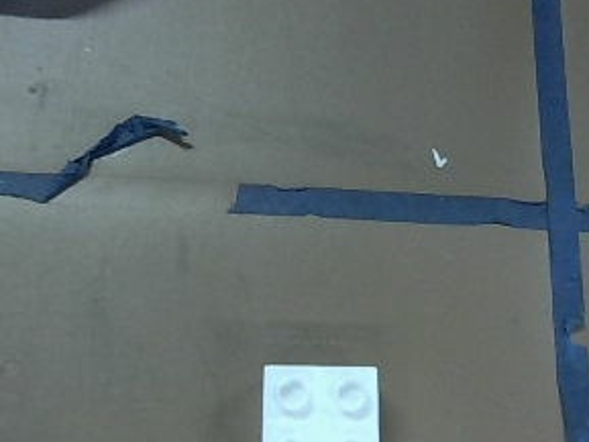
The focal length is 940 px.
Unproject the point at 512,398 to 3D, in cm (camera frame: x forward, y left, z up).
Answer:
(28.3, -6.5, -5.3)

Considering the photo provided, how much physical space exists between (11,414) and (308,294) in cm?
9.4

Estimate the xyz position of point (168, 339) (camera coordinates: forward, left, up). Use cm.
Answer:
(28.5, 3.8, -3.5)

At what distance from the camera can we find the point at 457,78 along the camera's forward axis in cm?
31.7

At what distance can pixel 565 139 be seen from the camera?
31.1 centimetres

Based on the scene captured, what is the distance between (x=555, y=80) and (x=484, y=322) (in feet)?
0.29

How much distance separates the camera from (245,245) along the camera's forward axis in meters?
0.30

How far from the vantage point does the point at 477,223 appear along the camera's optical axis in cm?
30.0

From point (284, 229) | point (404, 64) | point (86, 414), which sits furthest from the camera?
point (404, 64)

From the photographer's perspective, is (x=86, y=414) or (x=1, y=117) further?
(x=1, y=117)

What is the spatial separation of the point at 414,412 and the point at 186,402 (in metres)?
0.07

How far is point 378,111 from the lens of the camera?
312 millimetres

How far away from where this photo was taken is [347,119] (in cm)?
31.1

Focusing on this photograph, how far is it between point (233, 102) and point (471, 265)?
0.308 feet

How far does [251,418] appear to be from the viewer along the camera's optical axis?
279mm

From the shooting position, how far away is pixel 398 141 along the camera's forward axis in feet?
1.01

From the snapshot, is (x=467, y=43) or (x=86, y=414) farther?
(x=467, y=43)

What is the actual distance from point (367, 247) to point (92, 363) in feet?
0.30

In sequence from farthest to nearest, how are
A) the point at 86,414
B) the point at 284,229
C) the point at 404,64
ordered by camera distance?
the point at 404,64, the point at 284,229, the point at 86,414

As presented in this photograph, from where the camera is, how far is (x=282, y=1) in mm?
324

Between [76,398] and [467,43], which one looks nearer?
[76,398]

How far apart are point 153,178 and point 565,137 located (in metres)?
0.14

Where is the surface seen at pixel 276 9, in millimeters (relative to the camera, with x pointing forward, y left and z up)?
(323, 6, 73)
